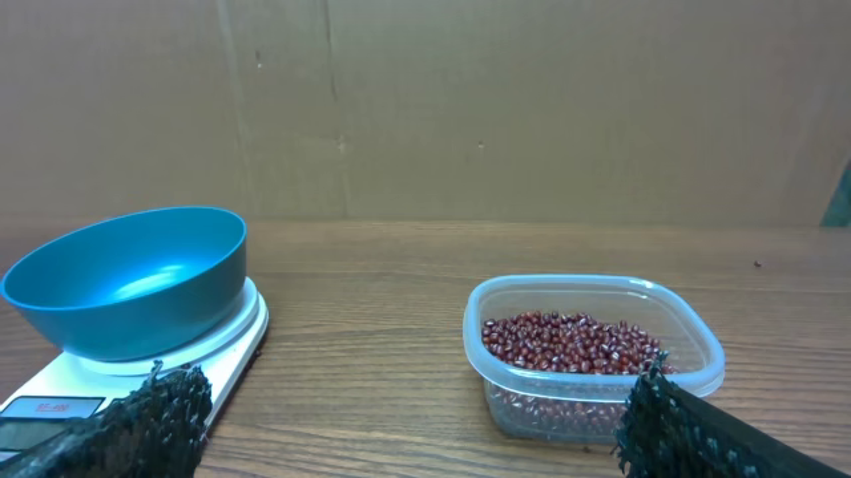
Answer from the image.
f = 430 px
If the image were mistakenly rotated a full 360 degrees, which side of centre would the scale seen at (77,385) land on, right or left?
Left.
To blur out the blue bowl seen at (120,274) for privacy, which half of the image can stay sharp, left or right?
Right.
